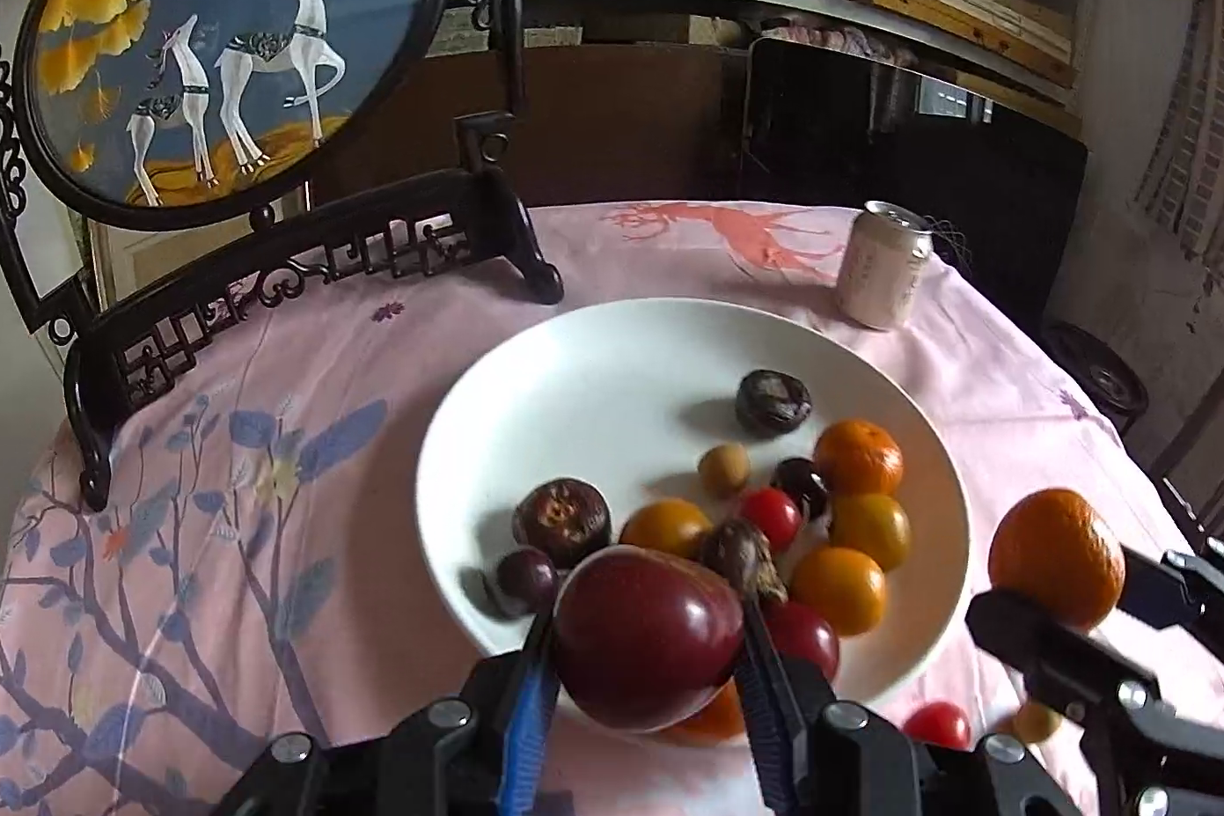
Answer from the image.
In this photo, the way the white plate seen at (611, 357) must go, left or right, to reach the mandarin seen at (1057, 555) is right.
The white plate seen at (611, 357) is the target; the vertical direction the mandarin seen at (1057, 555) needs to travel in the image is up.
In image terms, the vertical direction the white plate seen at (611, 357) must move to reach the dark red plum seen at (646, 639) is down.
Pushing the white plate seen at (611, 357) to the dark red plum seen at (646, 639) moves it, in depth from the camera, closer
